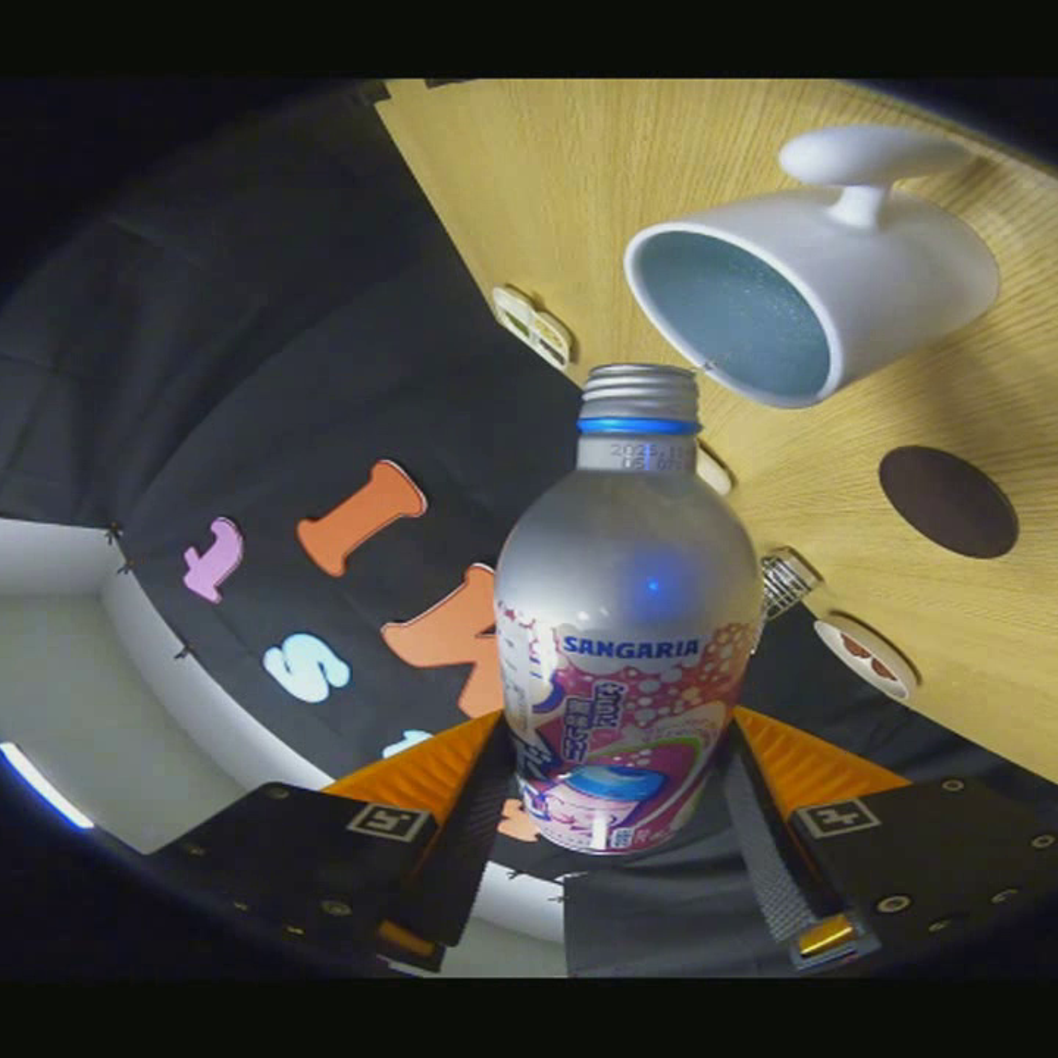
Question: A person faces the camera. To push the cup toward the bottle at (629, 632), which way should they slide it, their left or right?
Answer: right

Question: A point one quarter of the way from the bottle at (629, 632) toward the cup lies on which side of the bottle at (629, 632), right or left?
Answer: right

